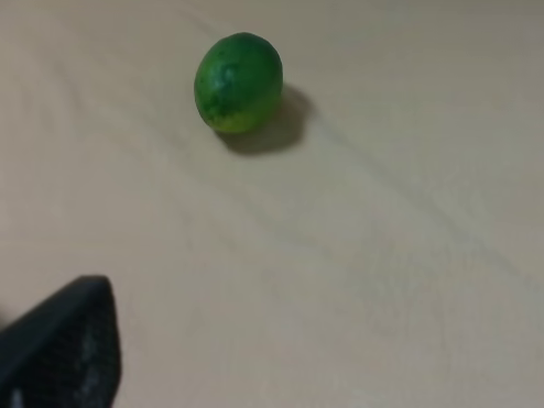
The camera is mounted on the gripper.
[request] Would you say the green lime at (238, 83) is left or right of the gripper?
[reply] left
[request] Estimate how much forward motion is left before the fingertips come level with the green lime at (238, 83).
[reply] 13.2 in
